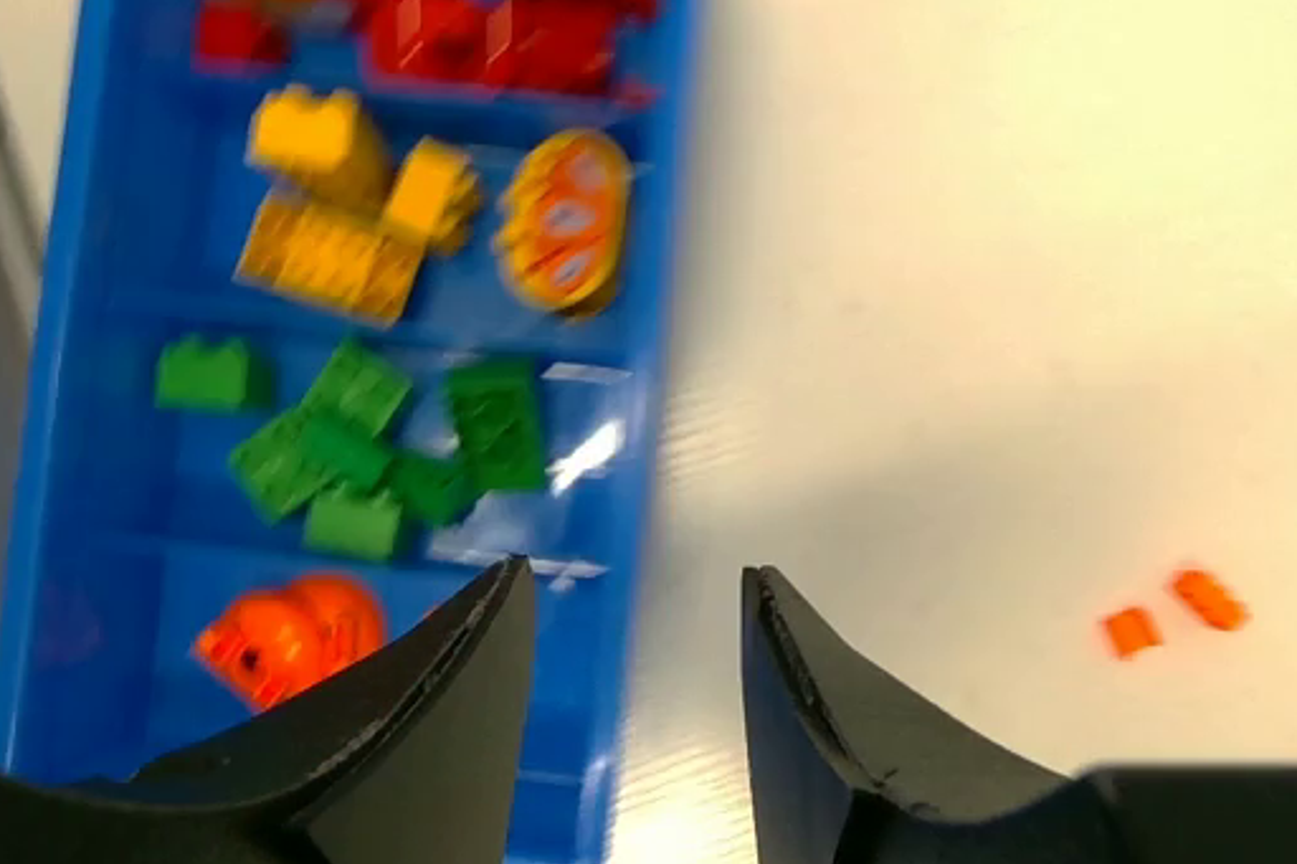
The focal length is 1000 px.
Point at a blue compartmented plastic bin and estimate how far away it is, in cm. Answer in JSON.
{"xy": [138, 535], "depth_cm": 36.5}
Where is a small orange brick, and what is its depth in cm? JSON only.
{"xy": [1196, 586], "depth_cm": 38.5}
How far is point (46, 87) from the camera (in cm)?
40.1
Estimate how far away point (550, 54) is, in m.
0.366
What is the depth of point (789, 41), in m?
0.399
